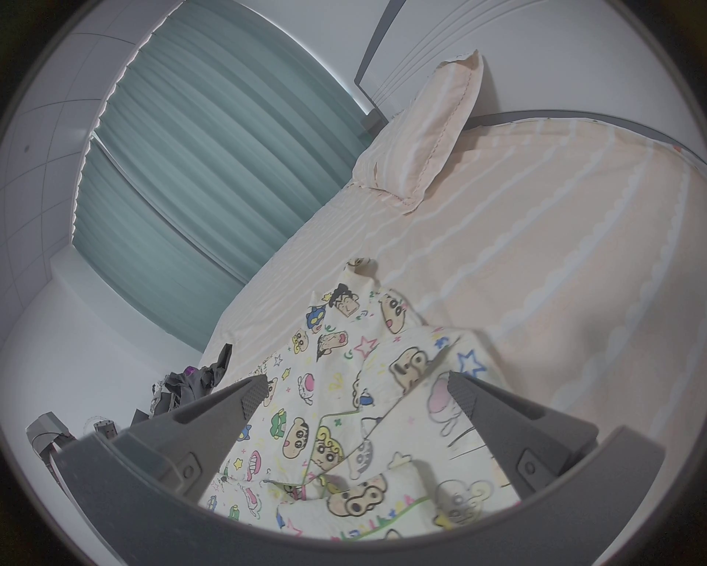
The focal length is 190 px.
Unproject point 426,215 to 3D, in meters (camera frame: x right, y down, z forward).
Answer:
(0.132, -0.123, 0.318)

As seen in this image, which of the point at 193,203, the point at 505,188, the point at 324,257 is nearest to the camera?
the point at 505,188

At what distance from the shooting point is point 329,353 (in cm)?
25.1

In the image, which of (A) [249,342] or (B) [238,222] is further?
(B) [238,222]

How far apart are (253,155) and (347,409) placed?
1.635 metres

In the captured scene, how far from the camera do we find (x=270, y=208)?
1390 millimetres

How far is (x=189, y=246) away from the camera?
4.607ft

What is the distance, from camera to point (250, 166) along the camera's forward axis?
119.1 centimetres

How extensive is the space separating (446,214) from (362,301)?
7.82 inches

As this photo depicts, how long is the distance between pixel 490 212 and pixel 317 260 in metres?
0.446

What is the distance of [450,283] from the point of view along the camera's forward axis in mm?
204

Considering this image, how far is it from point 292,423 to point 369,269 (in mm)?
268

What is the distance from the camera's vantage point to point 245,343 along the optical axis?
0.552 metres

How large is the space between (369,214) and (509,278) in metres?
0.393

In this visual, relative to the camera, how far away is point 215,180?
1182mm

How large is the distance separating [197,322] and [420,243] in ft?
8.413

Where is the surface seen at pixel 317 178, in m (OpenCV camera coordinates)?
(-0.272, -0.805, 1.338)

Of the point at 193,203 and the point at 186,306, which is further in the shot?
the point at 186,306

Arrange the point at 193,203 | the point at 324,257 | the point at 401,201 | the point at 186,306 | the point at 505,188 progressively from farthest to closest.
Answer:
the point at 186,306, the point at 193,203, the point at 324,257, the point at 401,201, the point at 505,188

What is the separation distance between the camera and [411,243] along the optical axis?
29.7cm

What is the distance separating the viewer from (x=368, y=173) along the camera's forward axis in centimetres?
58.6

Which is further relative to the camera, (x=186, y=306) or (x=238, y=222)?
(x=186, y=306)

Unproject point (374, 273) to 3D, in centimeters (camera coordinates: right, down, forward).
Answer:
(3.5, -1.5, 31.1)
